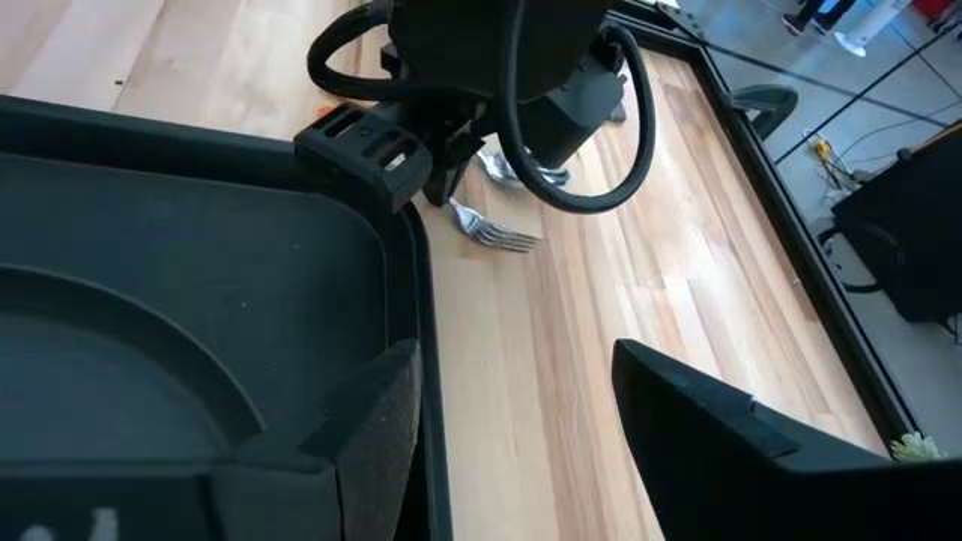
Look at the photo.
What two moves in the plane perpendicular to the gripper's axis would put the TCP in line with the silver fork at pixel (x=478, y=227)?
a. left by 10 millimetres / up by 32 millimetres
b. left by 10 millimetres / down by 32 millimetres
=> b. left by 10 millimetres / down by 32 millimetres
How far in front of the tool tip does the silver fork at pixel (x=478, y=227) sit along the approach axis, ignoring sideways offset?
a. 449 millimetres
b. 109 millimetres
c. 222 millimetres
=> c. 222 millimetres
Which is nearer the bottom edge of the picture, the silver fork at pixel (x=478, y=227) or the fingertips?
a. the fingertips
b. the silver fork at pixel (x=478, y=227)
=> a. the fingertips
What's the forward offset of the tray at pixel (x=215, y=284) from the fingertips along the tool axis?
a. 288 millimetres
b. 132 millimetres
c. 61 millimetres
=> b. 132 millimetres
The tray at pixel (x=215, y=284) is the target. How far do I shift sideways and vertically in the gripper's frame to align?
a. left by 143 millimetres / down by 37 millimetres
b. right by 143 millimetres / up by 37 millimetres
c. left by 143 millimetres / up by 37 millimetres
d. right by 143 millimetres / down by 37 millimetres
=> a. left by 143 millimetres / down by 37 millimetres
